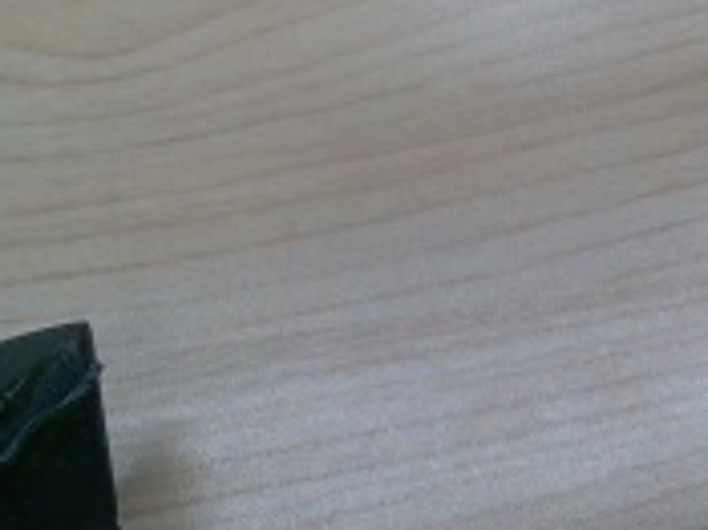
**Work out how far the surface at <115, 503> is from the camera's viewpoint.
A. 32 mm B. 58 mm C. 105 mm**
C.

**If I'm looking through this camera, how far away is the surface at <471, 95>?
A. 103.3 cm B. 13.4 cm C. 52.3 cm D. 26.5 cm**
B.

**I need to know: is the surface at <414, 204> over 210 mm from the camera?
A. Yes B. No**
B.

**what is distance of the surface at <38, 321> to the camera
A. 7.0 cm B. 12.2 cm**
B.

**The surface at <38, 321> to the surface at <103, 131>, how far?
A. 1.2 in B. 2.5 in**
A.

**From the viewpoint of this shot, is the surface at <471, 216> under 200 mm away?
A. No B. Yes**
B.

